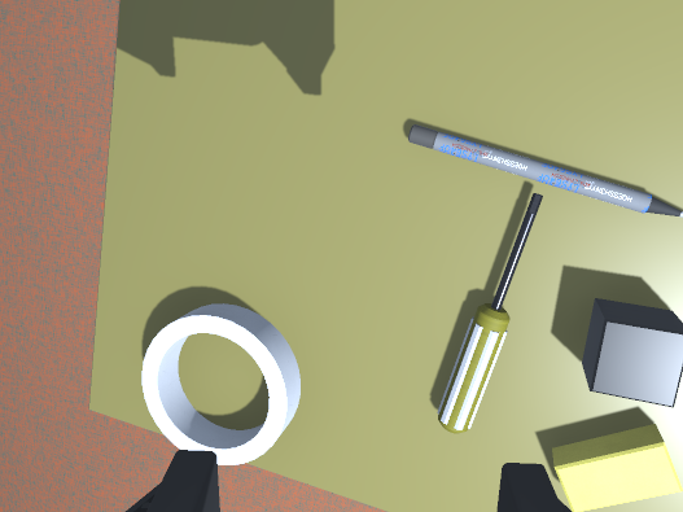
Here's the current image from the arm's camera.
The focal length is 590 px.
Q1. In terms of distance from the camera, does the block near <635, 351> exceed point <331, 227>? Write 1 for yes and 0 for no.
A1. 0

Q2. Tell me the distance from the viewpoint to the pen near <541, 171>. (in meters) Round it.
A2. 0.30

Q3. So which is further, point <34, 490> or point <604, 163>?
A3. point <34, 490>

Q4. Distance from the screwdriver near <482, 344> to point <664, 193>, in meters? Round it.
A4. 0.12

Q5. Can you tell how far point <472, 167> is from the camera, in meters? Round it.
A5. 0.32

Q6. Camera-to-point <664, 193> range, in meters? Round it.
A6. 0.29

